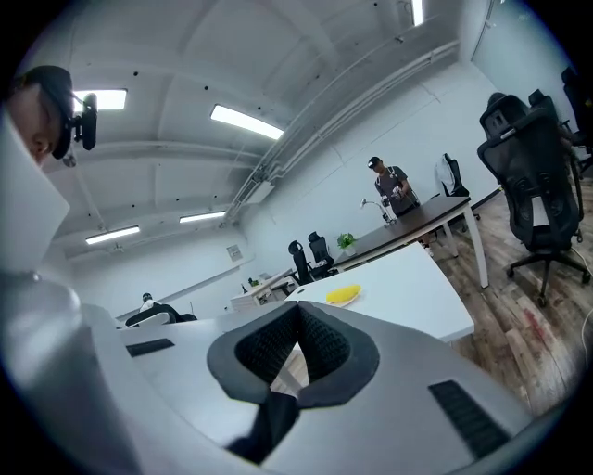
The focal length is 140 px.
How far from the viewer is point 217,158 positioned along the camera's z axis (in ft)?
8.372

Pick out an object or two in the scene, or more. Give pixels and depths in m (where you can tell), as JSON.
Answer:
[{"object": "person", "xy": [394, 190]}, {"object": "corn cob", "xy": [344, 294], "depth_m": 0.552}]

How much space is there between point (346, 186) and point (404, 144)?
1.458 meters

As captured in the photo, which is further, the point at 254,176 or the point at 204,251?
the point at 204,251

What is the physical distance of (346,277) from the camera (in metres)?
0.763

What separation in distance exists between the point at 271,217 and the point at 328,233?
198.7cm

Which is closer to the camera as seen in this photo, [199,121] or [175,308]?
[199,121]

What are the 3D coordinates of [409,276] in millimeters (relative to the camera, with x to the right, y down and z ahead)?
(394, 145, 403)

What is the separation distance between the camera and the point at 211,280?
4082 mm

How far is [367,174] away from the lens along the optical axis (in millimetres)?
2547

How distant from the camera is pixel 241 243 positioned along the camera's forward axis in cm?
540.6

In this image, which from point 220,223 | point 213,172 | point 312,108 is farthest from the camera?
point 220,223

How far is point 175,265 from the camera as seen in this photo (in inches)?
134.89

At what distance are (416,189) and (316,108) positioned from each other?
8.452 feet

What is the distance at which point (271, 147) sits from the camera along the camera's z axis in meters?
2.464

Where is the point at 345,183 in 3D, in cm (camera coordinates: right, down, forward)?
(106.0, -114.6, 287.1)

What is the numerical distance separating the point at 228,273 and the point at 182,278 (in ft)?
4.990

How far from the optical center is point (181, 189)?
2759mm
